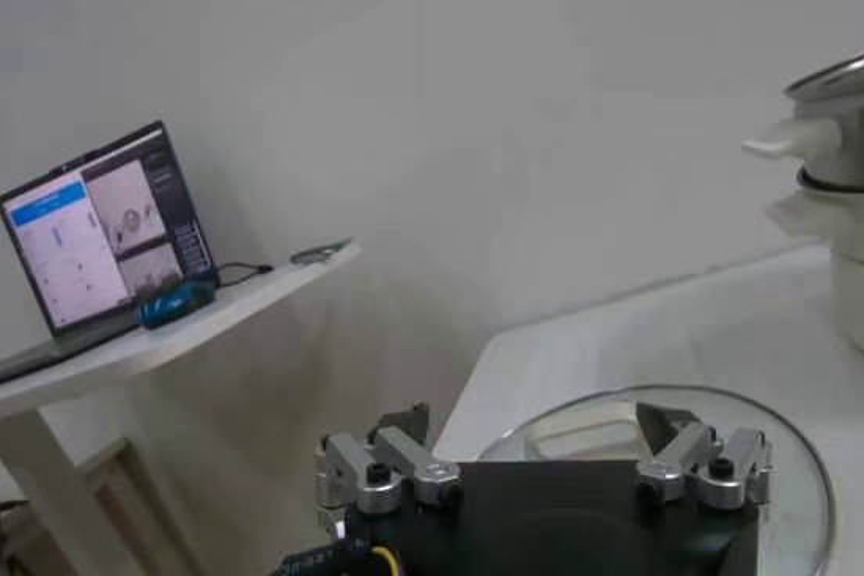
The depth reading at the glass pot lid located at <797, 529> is 29.2 cm.
